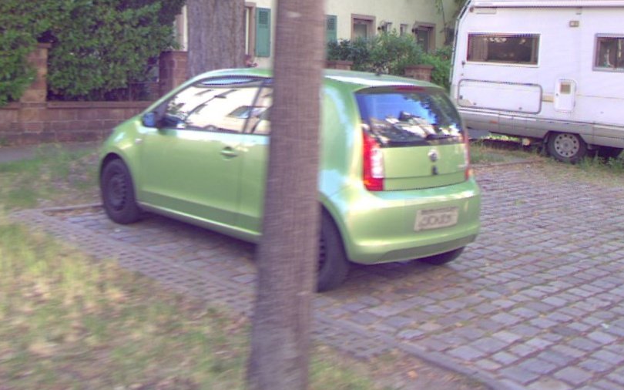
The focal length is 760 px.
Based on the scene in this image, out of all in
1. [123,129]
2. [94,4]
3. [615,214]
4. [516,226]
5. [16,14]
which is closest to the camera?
[123,129]

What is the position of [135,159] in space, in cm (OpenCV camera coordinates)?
(-156, -29, 664)

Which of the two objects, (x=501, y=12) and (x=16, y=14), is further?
(x=501, y=12)

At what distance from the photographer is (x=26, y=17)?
38.5 feet

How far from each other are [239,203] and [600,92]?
9.90 m

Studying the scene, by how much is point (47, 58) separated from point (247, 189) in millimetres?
8240

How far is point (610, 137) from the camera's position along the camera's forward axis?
45.5 ft

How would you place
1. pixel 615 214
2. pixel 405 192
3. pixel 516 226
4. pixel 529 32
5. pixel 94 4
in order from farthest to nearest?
1. pixel 529 32
2. pixel 94 4
3. pixel 615 214
4. pixel 516 226
5. pixel 405 192

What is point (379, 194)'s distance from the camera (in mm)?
5101

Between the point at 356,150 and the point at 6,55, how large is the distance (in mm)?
8493

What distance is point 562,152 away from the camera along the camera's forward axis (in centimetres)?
1489

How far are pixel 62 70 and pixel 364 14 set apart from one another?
14.0 metres

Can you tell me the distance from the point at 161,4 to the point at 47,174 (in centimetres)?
653

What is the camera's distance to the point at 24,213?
21.8 ft

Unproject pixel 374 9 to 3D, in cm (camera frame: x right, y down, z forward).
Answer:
(201, -584, 2498)

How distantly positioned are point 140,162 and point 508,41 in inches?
449

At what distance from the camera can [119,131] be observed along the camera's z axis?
6.84 meters

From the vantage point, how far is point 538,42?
14457 mm

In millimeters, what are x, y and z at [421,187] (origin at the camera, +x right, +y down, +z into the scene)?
(723, -56, 5352)

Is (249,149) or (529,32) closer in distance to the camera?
(249,149)

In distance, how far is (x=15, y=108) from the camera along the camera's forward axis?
471 inches

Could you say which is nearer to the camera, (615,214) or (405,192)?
(405,192)

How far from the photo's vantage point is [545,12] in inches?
576
